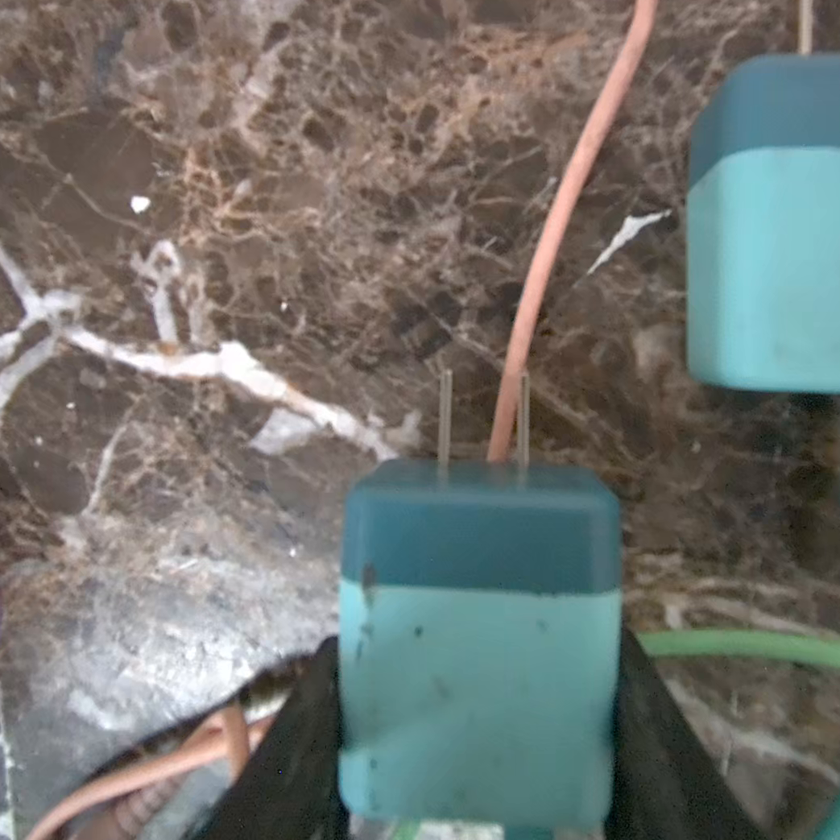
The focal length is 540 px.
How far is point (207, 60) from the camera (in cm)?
11.5
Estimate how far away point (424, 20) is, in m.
0.110
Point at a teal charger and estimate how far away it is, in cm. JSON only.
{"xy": [481, 573], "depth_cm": 7.5}
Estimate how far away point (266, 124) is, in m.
0.113
